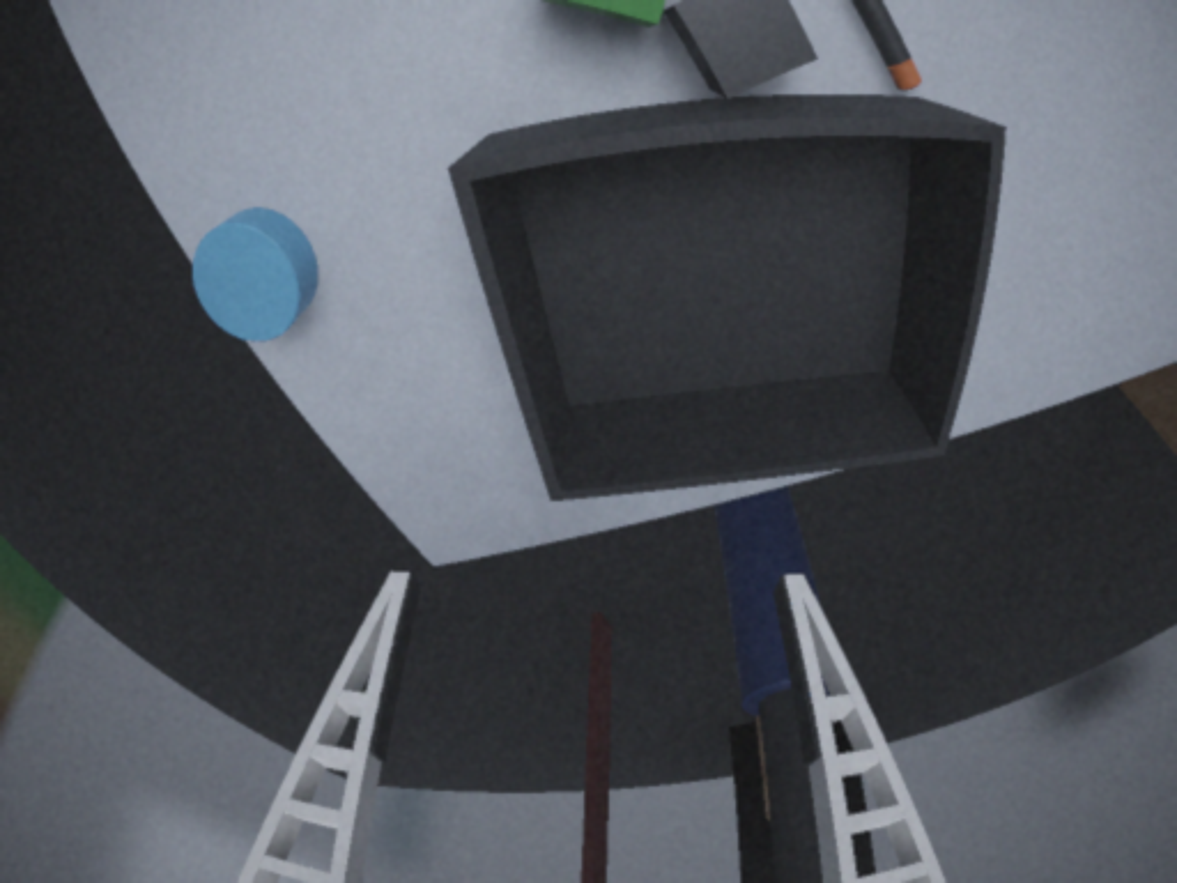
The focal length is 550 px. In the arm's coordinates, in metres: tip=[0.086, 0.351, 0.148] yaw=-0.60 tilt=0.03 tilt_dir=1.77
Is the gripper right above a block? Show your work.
Block: pixel (741, 40)
Where the gripper would land: (605, 291)
Gap right in the picture ≈ 0.039 m
Gap up in the picture ≈ 0.098 m
Picture right, in the arm's axes = (cos(yaw), sin(yaw)) = (cos(-0.60), sin(-0.60)) = (0.825, -0.565)
Picture up, in the arm's axes = (-sin(yaw), cos(yaw)) = (0.565, 0.825)
Move = gap right * picture right + gap up * picture up = 0.039 * (0.825, -0.565) + 0.098 * (0.565, 0.825) = (0.088, 0.059) m
New position = tip + move = (0.086, 0.351) + (0.088, 0.059) = (0.174, 0.410) m
Length of the move = sqrt(0.088^2 + 0.059^2) = 0.106 m
Lined up (within 0.02 m)? 0.106 >= 0.02, so no
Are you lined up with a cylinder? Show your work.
Cylinder: pixel (256, 274)
Where the gripper would land: (605, 291)
Gap right in the picture ≈ -0.140 m
Gap up in the picture ≈ 0.022 m
Picture right, in the arm's axes = (cos(yaw), sin(yaw)) = (cos(-0.60), sin(-0.60)) = (0.825, -0.565)
Picture up, in the arm's axes = (-sin(yaw), cos(yaw)) = (0.565, 0.825)
Move = gap right * picture right + gap up * picture up = -0.140 * (0.825, -0.565) + 0.022 * (0.565, 0.825) = (-0.103, 0.097) m
New position = tip + move = (0.086, 0.351) + (-0.103, 0.097) = (-0.017, 0.448) m
Length of the move = sqrt((-0.103)^2 + 0.097^2) = 0.141 m
Lined up (within 0.02 m)? 0.141 >= 0.02, so no
